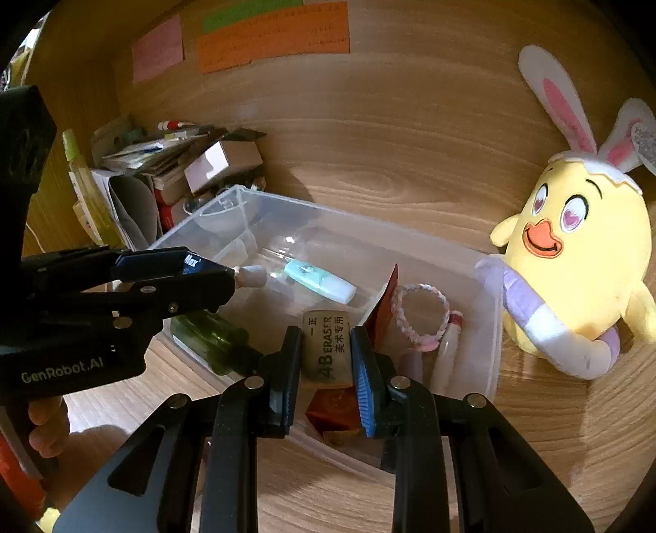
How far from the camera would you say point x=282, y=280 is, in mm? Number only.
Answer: 254
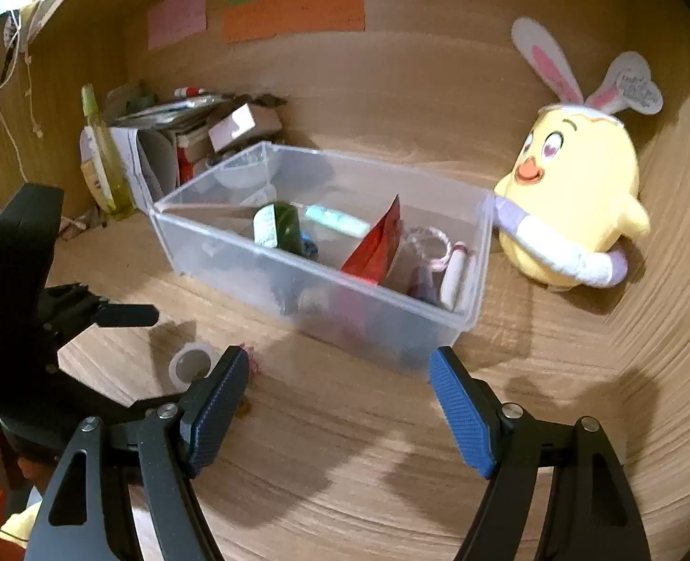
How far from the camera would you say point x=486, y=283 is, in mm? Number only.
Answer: 255
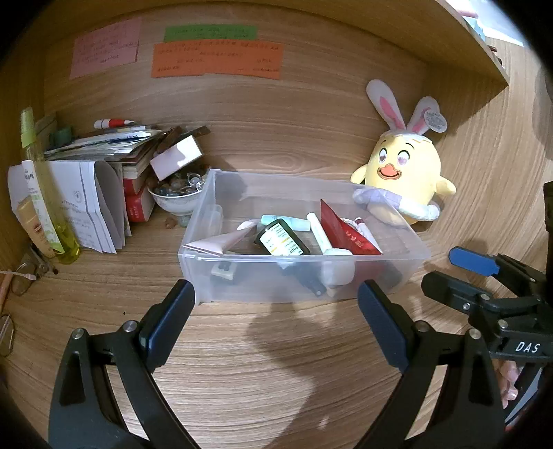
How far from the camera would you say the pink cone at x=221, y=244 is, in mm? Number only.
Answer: 165
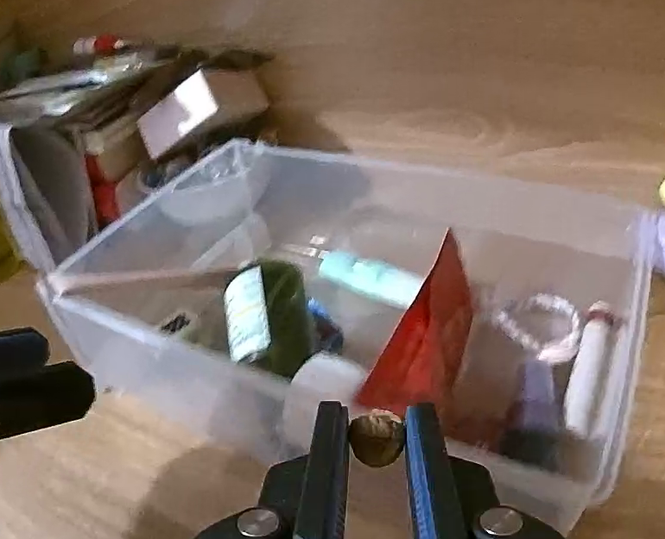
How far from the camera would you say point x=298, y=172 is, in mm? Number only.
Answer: 324
